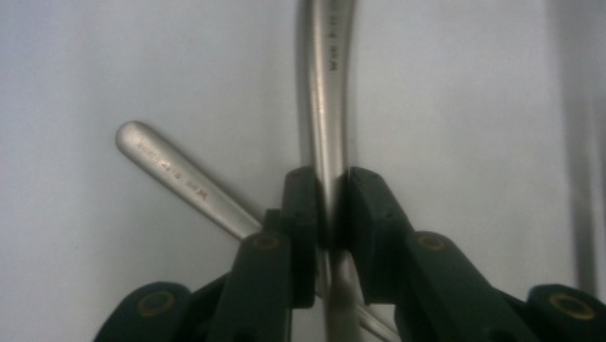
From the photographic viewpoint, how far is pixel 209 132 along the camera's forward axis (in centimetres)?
11.1

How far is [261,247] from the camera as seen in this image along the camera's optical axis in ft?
0.208

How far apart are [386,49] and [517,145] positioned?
5.8 cm

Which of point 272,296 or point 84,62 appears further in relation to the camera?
point 84,62

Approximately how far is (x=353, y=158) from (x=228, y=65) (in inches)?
2.16

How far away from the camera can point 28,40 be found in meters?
0.110

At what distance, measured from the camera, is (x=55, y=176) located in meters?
0.111

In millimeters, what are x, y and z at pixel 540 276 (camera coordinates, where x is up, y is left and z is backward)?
(-38, -86, -112)

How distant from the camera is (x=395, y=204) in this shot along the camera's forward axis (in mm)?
75

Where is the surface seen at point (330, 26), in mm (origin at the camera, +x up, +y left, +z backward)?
(43, -8, -93)

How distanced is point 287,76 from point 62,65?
0.080 meters

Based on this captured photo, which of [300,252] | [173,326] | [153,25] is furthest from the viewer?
[153,25]

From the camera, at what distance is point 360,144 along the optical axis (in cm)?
10.9

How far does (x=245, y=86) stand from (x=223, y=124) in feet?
0.050

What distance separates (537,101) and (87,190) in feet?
0.538

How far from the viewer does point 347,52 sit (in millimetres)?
100

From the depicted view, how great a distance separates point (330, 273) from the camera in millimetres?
90

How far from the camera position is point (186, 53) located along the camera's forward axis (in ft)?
0.361

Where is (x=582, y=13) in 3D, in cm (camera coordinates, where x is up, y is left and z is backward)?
(5.6, -9.9, -11.0)

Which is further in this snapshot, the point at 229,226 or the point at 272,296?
the point at 229,226

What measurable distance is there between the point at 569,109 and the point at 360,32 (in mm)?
80

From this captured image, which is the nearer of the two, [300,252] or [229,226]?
[300,252]

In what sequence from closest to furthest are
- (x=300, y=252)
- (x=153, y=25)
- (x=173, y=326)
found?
(x=173, y=326) → (x=300, y=252) → (x=153, y=25)
